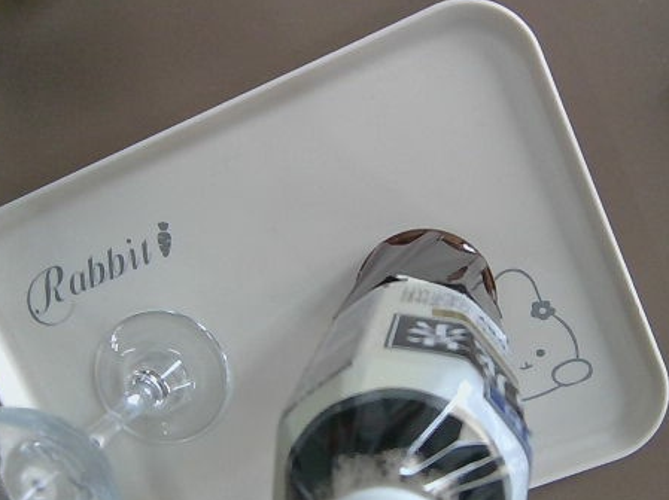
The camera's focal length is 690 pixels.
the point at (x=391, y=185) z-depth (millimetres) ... 320
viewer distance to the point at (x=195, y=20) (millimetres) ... 321
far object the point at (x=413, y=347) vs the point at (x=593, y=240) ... point at (x=593, y=240)
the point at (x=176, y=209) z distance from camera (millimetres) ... 337
